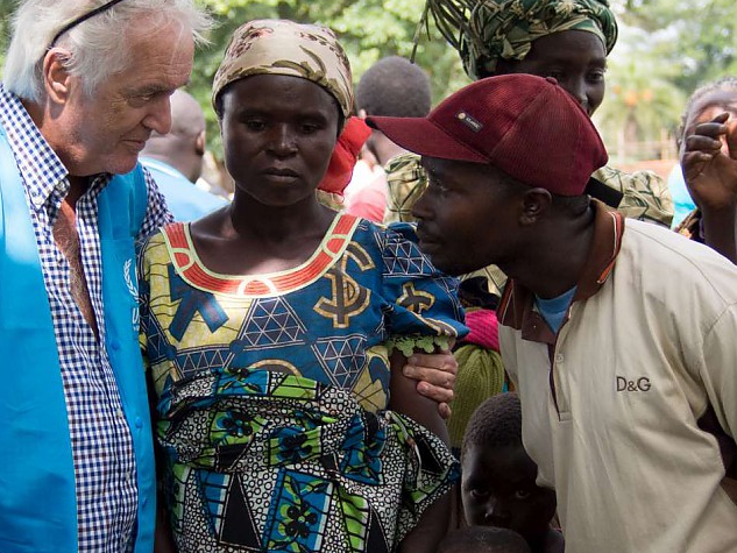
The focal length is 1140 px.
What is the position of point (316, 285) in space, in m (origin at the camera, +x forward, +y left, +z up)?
(2.48, 0.11, -0.02)

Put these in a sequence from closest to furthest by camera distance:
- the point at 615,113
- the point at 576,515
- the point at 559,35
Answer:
1. the point at 576,515
2. the point at 559,35
3. the point at 615,113

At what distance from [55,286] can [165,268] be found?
0.31 meters

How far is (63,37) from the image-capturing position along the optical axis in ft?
7.70

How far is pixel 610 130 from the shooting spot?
56375 mm

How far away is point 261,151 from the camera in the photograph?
2.53 metres

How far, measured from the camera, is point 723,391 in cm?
213

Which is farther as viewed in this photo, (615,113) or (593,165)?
(615,113)

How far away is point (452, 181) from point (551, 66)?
0.82 meters

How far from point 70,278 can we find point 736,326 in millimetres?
1330

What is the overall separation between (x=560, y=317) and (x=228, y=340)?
2.27ft

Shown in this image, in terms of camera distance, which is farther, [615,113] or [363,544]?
[615,113]

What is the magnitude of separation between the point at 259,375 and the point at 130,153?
57 centimetres

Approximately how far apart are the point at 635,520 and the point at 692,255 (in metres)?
0.52

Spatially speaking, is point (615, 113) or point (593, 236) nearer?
point (593, 236)

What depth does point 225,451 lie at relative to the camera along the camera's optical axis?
237 cm

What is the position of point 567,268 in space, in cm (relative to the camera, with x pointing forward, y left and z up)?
(231, -40, 2)

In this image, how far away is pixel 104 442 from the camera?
2.30m

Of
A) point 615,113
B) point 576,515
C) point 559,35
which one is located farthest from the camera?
point 615,113

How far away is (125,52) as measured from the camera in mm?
2350

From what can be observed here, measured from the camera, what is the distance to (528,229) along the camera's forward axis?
91.2 inches

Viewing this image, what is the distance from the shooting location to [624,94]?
49.3m

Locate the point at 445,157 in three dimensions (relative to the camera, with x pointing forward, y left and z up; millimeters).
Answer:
(2300, -154, 239)
